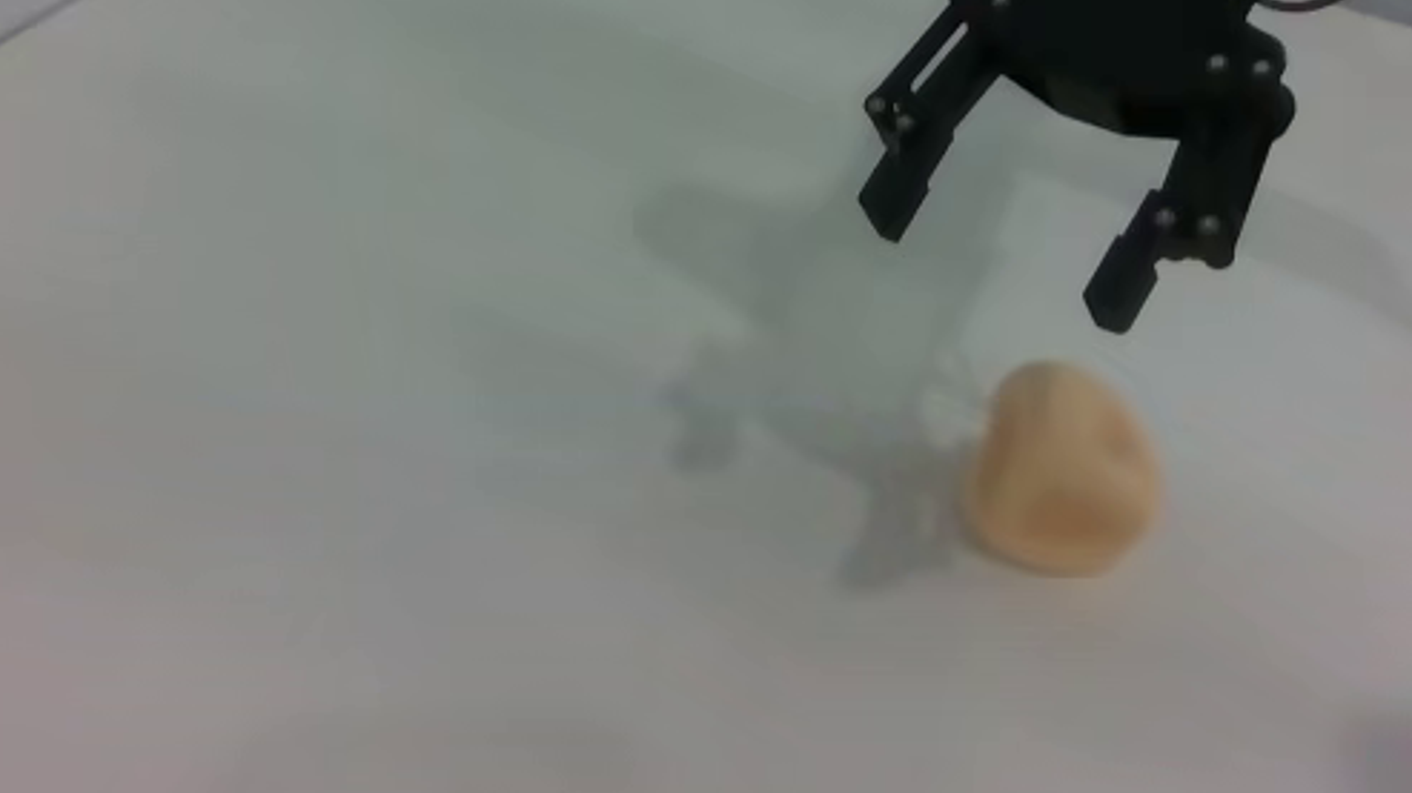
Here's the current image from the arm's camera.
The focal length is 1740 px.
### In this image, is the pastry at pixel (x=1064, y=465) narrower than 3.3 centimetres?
No

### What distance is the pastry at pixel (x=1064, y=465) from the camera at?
The camera is 49.5 centimetres from the pastry at pixel (x=1064, y=465).

